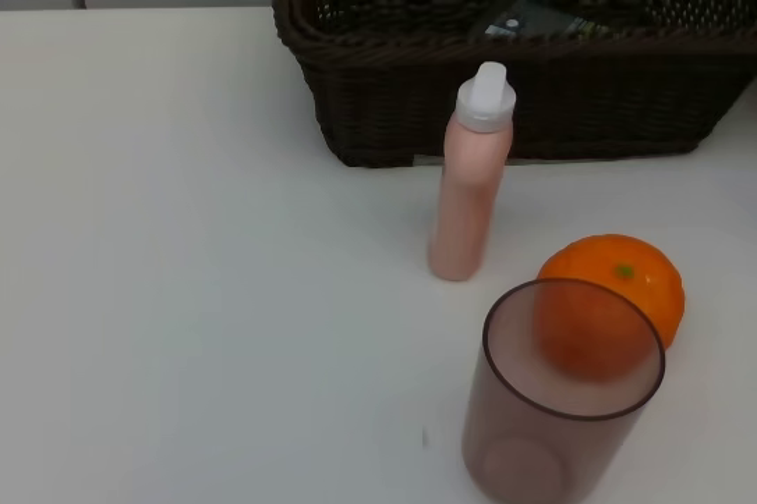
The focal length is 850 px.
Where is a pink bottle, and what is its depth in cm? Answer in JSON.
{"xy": [473, 194], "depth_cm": 43.5}
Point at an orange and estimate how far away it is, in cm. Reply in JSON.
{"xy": [632, 277], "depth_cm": 41.8}
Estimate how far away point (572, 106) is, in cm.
49.7
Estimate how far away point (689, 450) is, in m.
0.423
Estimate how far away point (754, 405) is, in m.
0.439
